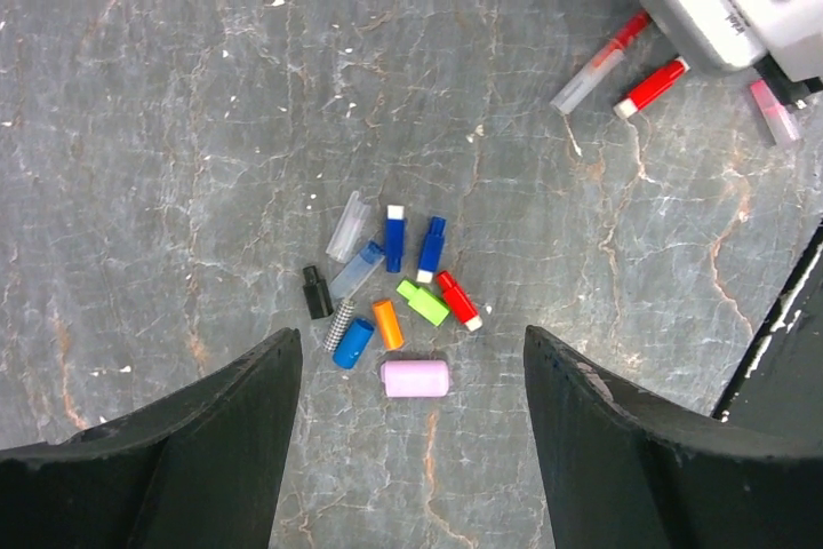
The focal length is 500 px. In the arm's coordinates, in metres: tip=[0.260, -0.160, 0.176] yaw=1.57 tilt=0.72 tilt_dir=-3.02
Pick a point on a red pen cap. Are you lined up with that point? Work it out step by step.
Red pen cap: pixel (454, 296)
Going straight down, the gripper lands at: (440, 263)
Error right in the image ≈ 0.008 m
Error up in the image ≈ -0.020 m
Image right, in the arm's axes = (cos(yaw), sin(yaw)) = (cos(1.57), sin(1.57)) = (0.001, 1.000)
Image up, in the arm's axes = (-sin(yaw), cos(yaw)) = (-1.000, 0.001)
Move = error right * image right + error up * image up = 0.008 * (0.001, 1.000) + (-0.020) * (-1.000, 0.001) = (0.020, 0.008) m
Goal = tip + move = (0.260, -0.160) + (0.020, 0.008) = (0.280, -0.152) m
Distance to move = sqrt(0.020^2 + 0.008^2) = 0.022 m
Lined up (within 0.02 m)? 0.022 >= 0.02, so no
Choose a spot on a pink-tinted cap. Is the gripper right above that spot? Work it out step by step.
Pink-tinted cap: pixel (414, 378)
Going straight down, the gripper lands at: (440, 263)
Error right in the image ≈ -0.017 m
Error up in the image ≈ -0.072 m
Image right, in the arm's axes = (cos(yaw), sin(yaw)) = (cos(1.57), sin(1.57)) = (0.001, 1.000)
Image up, in the arm's axes = (-sin(yaw), cos(yaw)) = (-1.000, 0.001)
Move = error right * image right + error up * image up = -0.017 * (0.001, 1.000) + (-0.072) * (-1.000, 0.001) = (0.072, -0.017) m
Goal = tip + move = (0.260, -0.160) + (0.072, -0.017) = (0.332, -0.177) m
Distance to move = sqrt(0.072^2 + (-0.017)^2) = 0.074 m
Lined up (within 0.02 m)? 0.074 >= 0.02, so no
